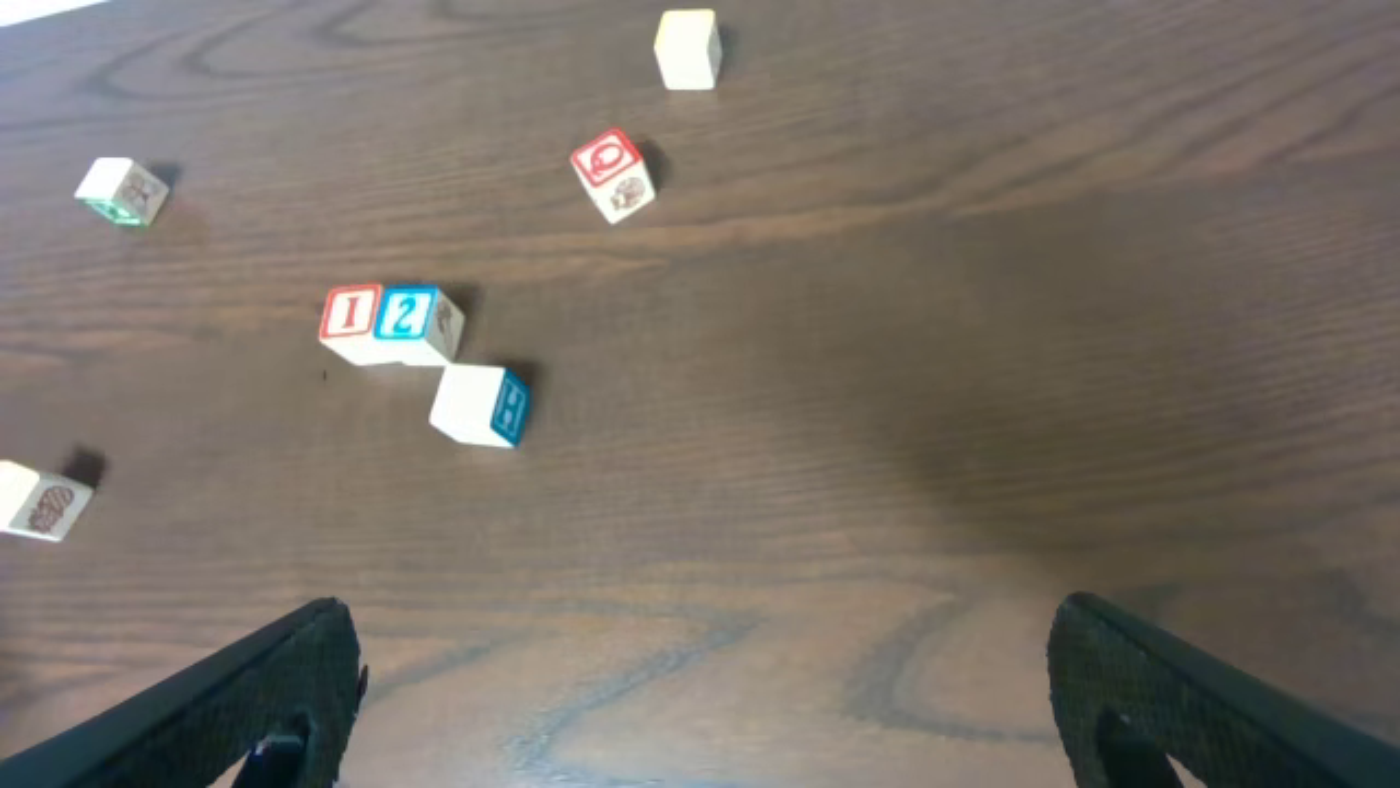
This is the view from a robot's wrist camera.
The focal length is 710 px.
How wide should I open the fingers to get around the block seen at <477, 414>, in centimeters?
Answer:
4.3 centimetres
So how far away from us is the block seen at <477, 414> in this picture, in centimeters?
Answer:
31.8 centimetres
